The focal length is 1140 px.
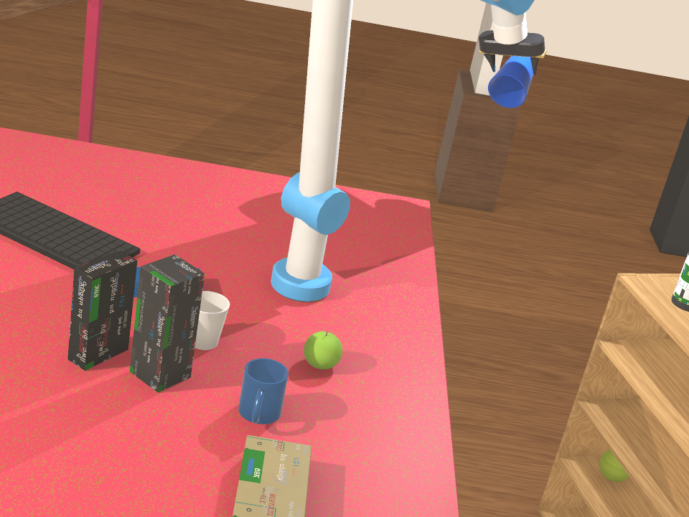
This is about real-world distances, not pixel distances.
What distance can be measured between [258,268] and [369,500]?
640 mm

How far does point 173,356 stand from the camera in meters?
1.750

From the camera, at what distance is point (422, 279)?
2223 mm

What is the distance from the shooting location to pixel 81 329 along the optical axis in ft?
5.740

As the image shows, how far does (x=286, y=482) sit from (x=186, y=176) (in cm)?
102.3

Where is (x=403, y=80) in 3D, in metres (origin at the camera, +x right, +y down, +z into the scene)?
(0.281, -0.847, 5.433)

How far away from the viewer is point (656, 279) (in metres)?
2.519

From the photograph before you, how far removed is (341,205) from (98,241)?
457mm

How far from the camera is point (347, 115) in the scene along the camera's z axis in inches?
193.22

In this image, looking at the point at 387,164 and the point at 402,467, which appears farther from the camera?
the point at 387,164

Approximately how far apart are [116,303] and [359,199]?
835mm

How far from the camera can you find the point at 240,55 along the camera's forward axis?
209.83 inches

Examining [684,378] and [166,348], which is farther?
[684,378]

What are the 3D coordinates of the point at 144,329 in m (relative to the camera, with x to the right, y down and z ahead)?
(-0.304, 0.108, 1.739)

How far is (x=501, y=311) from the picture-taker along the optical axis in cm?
367.3

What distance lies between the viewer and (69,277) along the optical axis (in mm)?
2005

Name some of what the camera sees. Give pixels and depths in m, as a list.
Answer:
- mug (263, 390): 1.701 m
- box (166, 322): 1.700 m

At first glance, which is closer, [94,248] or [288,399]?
[288,399]
